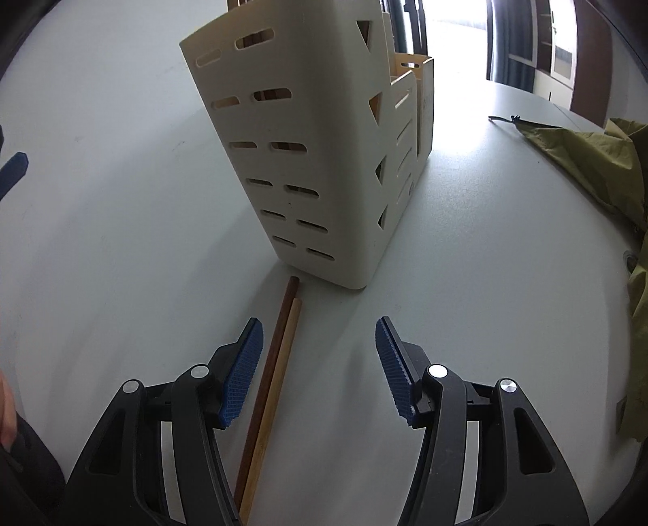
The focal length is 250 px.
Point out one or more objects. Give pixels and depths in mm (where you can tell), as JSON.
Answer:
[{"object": "cream slotted utensil holder", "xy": [319, 162], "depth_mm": 91}, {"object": "olive-green jacket", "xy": [600, 162]}]

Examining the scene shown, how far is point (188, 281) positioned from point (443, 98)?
0.52m

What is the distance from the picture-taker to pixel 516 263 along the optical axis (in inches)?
6.01

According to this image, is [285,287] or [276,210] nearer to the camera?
[276,210]

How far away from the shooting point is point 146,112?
0.55 m

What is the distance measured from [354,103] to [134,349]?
24.7 centimetres

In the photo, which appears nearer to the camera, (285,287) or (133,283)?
(285,287)

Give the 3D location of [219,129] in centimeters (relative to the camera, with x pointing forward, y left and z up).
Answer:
(10.0, 5.1, 6.6)

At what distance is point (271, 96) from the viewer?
0.249ft

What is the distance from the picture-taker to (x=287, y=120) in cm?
8.0

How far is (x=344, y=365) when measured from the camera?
140mm

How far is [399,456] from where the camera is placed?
10.1cm

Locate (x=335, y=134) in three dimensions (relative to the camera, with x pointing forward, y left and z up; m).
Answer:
(0.079, -0.004, 0.046)

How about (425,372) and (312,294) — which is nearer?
(425,372)

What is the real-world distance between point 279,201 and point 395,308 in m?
0.10

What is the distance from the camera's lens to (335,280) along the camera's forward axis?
16.4 centimetres

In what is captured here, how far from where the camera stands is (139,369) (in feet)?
0.51

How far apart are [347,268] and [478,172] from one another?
0.651 feet
